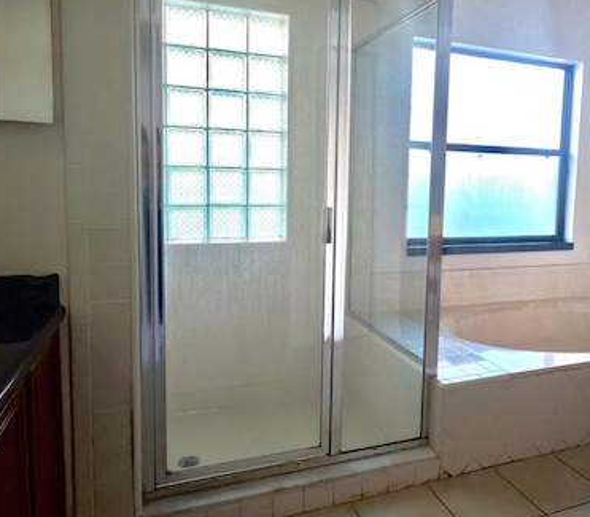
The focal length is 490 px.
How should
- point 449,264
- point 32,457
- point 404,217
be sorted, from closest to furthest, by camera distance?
point 32,457 → point 404,217 → point 449,264

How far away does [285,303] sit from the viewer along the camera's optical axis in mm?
2361

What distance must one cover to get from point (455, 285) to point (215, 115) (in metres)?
1.64

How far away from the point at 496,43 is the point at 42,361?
8.58ft

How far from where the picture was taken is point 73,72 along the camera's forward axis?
136cm

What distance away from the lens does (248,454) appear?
2006 mm

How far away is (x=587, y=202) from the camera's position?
2.88 m

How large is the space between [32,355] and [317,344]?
4.18 feet

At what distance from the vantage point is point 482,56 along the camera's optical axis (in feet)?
8.72

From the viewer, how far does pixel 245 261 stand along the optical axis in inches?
92.2

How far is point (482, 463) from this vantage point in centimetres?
197

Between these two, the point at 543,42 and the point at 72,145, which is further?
the point at 543,42

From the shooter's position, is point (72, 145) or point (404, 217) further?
point (404, 217)

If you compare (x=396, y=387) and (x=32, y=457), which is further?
(x=396, y=387)

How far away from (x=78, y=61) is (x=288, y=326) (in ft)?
4.71

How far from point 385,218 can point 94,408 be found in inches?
56.5

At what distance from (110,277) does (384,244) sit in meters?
1.32

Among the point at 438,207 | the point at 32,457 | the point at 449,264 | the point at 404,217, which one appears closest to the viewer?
the point at 32,457

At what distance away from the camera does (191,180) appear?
85.9 inches

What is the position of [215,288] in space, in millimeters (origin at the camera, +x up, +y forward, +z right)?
(-129, 2307, -348)

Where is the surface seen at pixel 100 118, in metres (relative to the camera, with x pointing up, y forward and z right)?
(0.39, 1.39, -0.52)

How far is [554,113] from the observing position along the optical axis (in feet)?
9.34

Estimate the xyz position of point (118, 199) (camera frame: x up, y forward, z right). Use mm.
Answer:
(172, 1441, -487)
